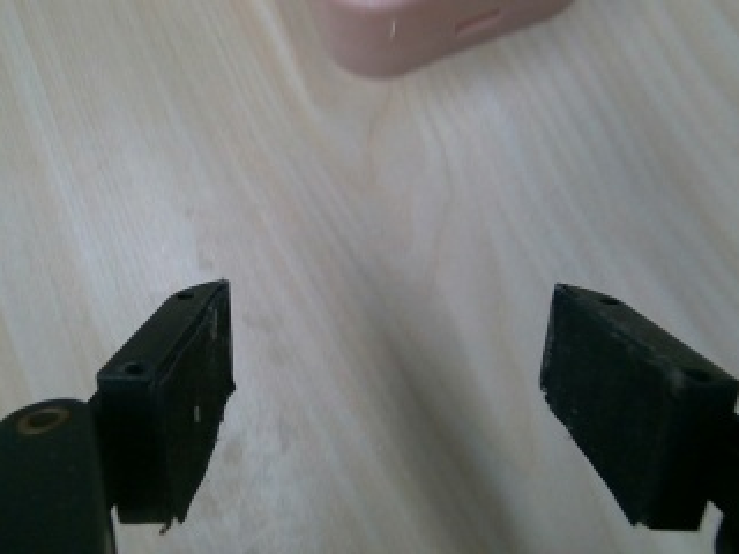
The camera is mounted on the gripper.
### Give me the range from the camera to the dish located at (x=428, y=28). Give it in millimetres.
About 143 mm.

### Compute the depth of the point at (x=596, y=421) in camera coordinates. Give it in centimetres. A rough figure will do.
8 cm or so.

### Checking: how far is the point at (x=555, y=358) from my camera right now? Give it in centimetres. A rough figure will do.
Roughly 9 cm from the viewpoint.

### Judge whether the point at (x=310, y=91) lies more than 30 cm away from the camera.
No

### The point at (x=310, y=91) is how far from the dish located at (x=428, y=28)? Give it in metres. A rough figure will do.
Just about 0.04 m.

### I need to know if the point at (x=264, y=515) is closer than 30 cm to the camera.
Yes

